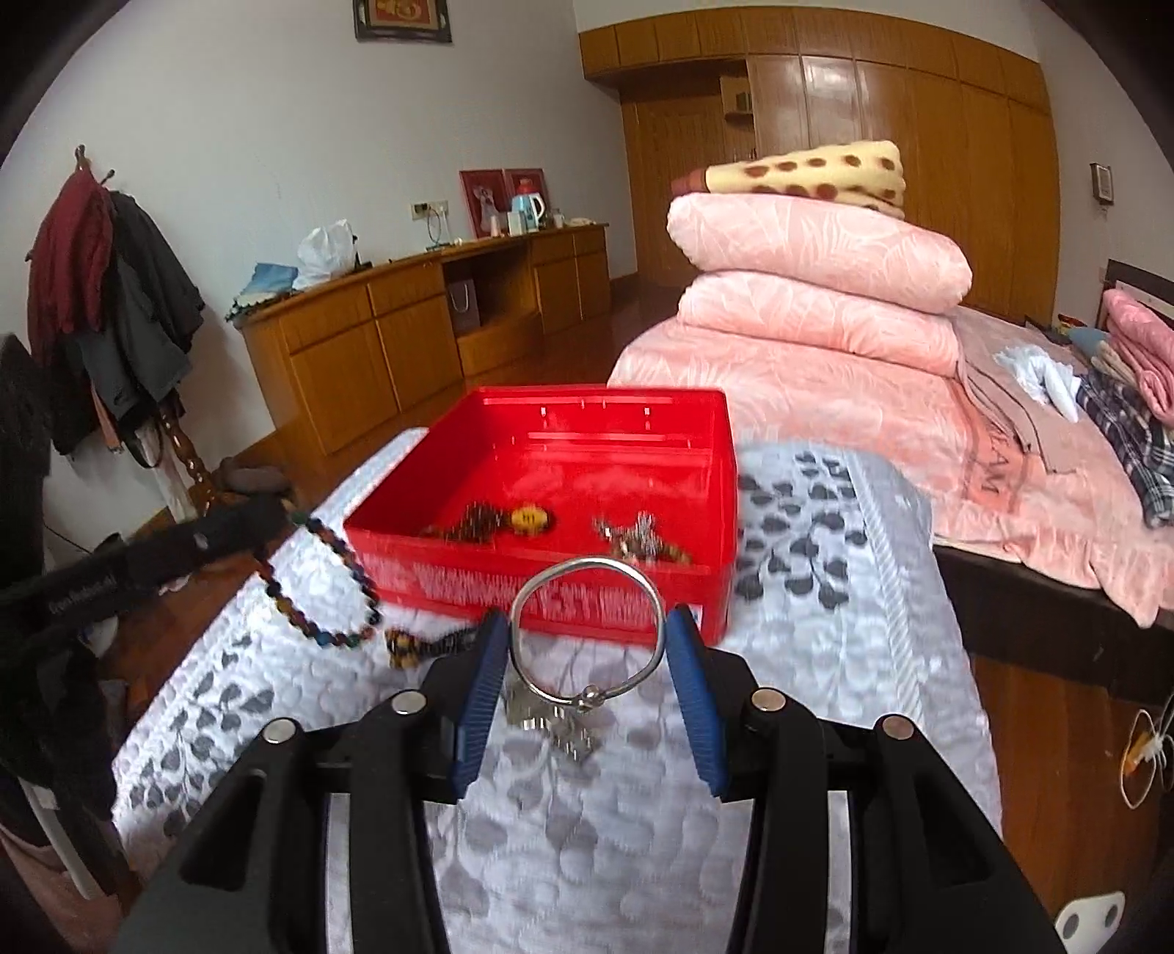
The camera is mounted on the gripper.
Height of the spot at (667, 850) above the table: 0 inches
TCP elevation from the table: 5 inches
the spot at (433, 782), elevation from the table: 6 inches
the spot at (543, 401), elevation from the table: 2 inches
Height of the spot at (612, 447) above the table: 0 inches
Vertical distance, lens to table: 9 inches
